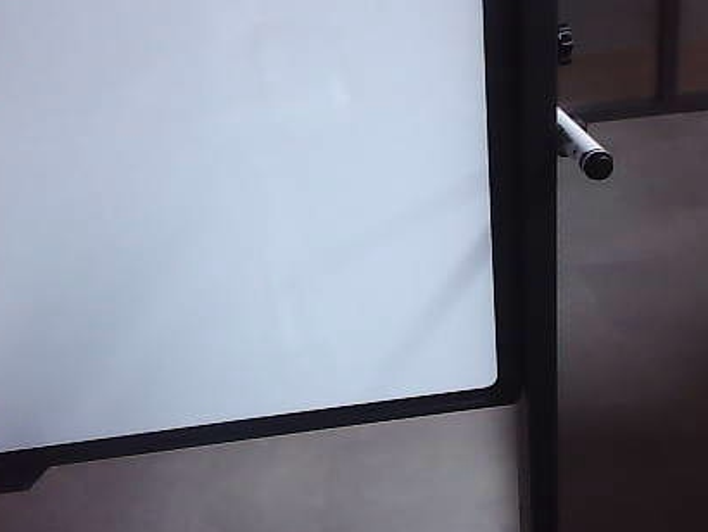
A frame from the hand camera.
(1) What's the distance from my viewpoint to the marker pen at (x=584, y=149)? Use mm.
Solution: 448 mm.
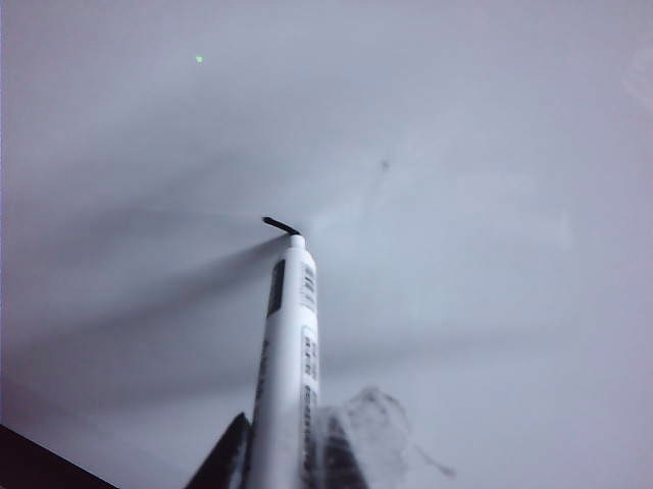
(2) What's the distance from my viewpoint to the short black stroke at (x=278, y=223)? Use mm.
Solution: 180 mm.
